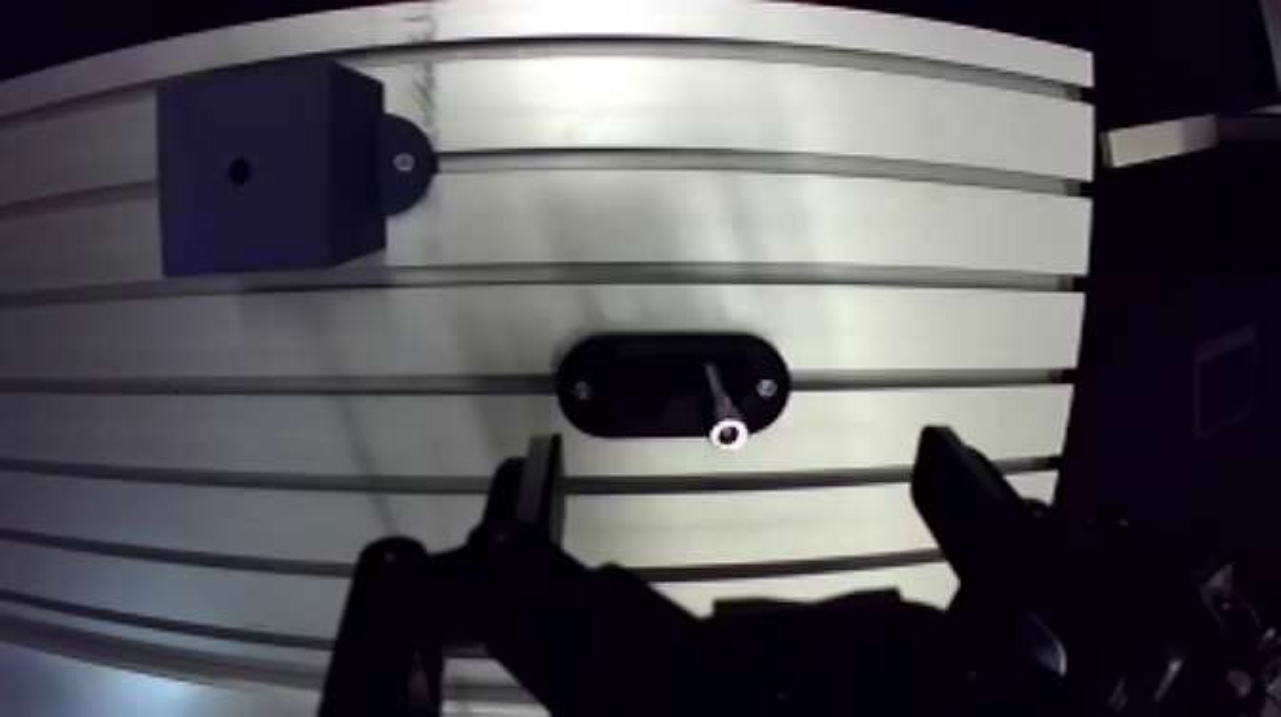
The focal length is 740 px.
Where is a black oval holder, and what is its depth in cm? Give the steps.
Pixel: (630, 382)
Edges: (555, 390), (792, 390)
Size in the image = 792 − 555 = 237 px
Actual size ≈ 10.4 cm
Distance = focal length × actual size / size in the image = 740 × 10.4 / 237 = 32.5 cm
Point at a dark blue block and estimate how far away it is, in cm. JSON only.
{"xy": [258, 170], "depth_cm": 23.2}
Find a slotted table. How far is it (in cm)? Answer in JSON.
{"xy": [801, 208], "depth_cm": 31.2}
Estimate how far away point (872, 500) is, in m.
0.349
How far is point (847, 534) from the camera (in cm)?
35.4
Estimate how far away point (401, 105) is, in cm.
29.5
